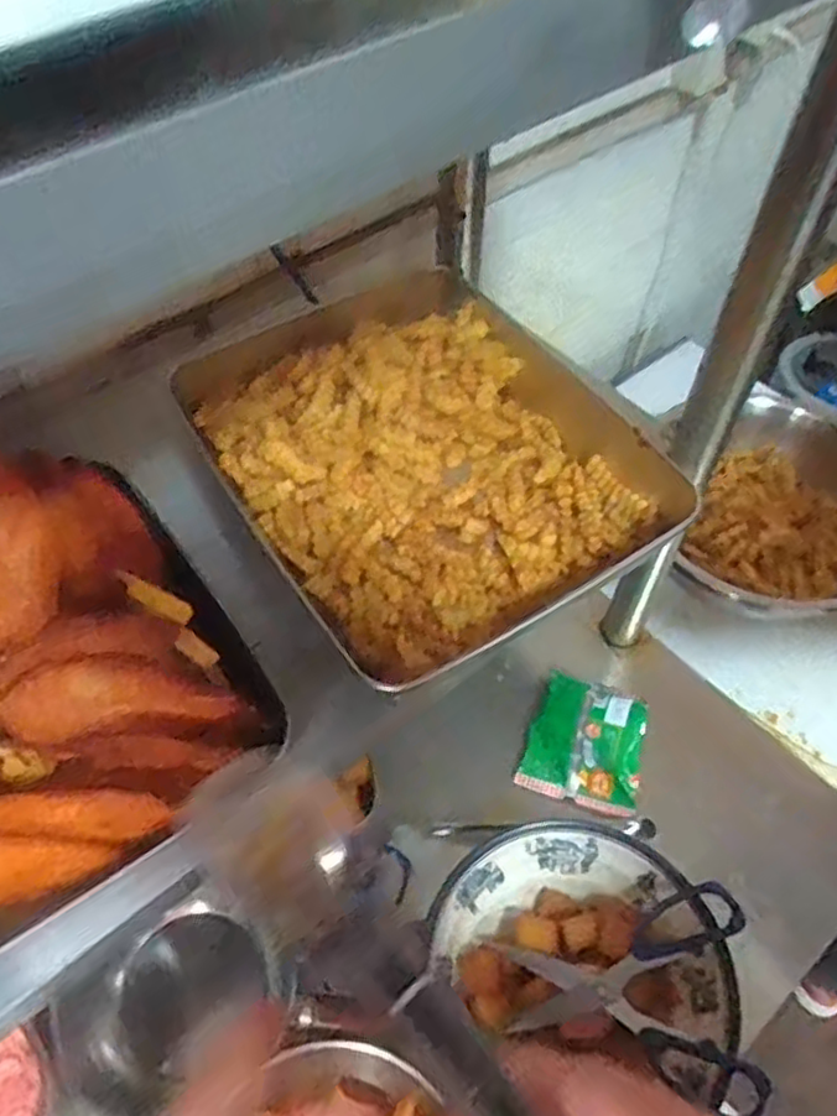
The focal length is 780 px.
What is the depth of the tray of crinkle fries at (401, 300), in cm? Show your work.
Edges: (304, 613), (642, 414)
Physical size ≈ 27.1 cm
Size in the image = √((642 − 304)² + (613 − 414)²) = 392 px
Depth = focal length × physical size / size in the image = 780 × 27.1 / 392 = 53.9 cm
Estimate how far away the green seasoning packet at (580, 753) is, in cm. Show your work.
Edges: (524, 735), (640, 772)
Physical size ≈ 10.7 cm
Size in the image = √((640 − 524)² + (772 − 735)²) = 122 px
Depth = focal length × physical size / size in the image = 780 × 10.7 / 122 = 68.4 cm
